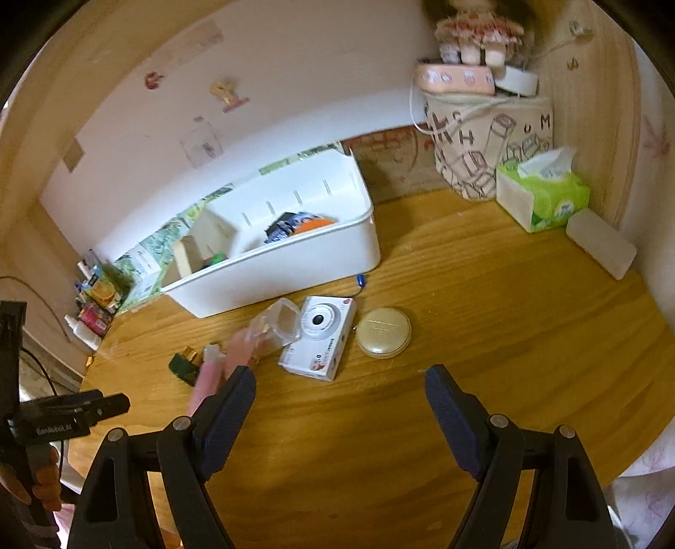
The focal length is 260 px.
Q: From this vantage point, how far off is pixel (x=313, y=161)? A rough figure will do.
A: 42 centimetres
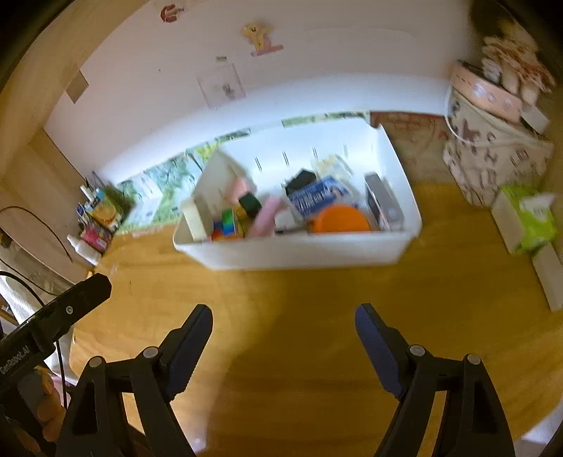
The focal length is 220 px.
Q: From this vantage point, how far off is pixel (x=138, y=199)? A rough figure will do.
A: 53 centimetres
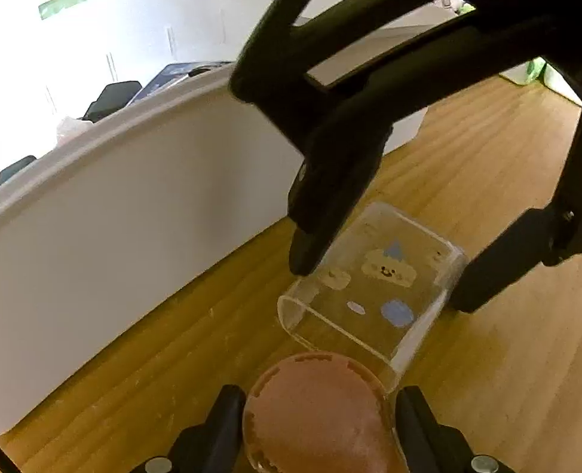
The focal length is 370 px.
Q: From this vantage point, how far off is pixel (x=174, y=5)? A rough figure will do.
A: 27 centimetres
